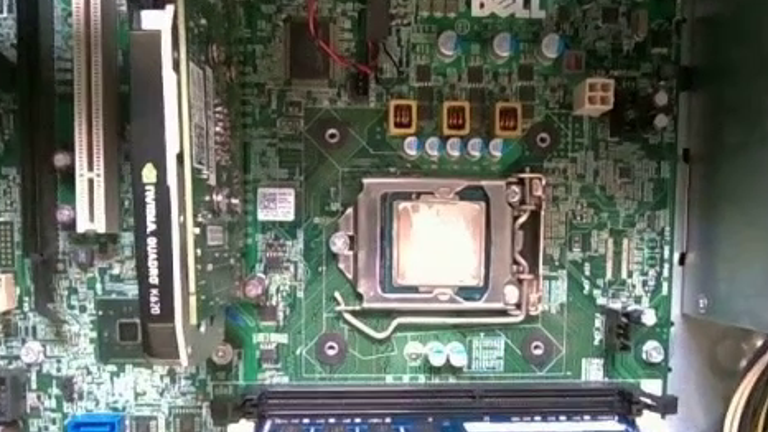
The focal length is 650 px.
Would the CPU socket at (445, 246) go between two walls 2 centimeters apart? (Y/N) N
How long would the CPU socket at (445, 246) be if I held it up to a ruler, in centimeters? about 7.5 centimeters
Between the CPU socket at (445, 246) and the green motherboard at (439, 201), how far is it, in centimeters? about 1.6 centimeters
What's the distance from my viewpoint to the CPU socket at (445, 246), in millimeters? about 229 millimeters
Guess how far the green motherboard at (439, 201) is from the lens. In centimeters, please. about 22.8 centimeters
